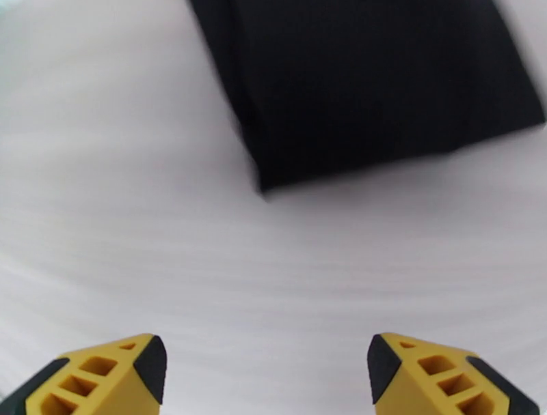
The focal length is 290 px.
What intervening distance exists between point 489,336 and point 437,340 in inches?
2.09

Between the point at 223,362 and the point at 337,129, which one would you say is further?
the point at 223,362

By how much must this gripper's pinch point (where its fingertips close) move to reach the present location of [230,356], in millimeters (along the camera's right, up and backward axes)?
(-27, -44, -75)

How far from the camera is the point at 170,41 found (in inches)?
5.93

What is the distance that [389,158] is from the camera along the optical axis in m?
0.145

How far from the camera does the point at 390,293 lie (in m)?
0.152

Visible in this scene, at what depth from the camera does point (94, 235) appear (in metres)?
0.168

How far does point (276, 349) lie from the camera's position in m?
0.162

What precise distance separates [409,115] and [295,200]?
80mm

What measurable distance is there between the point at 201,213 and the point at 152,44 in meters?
0.118

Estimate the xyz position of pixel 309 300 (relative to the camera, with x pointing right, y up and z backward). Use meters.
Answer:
(0.022, -0.051, -0.157)

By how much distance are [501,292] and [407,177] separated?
0.117 meters

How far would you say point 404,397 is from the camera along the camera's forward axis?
0.198 ft

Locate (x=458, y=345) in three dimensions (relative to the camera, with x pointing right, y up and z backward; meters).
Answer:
(0.133, -0.095, -0.150)

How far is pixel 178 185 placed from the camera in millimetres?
158

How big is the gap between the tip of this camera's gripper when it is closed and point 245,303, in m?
0.073

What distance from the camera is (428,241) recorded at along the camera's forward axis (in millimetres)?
147

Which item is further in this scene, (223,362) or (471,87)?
(223,362)

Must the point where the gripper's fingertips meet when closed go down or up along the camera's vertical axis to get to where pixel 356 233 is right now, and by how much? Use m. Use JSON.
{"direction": "up", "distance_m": 0.037}

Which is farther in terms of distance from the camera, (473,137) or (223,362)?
(223,362)

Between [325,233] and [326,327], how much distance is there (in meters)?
0.057

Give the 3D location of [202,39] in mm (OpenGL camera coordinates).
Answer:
(-41, 105, -149)

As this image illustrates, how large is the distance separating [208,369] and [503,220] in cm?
22.2

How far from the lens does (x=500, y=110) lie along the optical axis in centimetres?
12.7

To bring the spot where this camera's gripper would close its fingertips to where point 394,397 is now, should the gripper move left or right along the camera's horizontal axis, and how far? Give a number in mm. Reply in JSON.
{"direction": "right", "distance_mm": 35}
